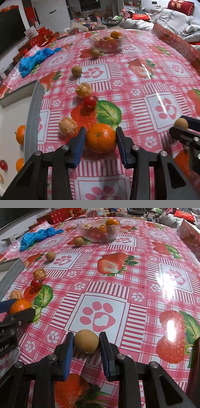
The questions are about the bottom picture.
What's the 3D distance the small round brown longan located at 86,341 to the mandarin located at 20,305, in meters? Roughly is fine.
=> roughly 0.12 m
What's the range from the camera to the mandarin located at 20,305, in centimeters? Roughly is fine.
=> roughly 15 cm
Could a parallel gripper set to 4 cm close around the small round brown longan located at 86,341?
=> yes
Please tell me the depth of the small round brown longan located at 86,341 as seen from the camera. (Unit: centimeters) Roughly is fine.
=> roughly 10 cm
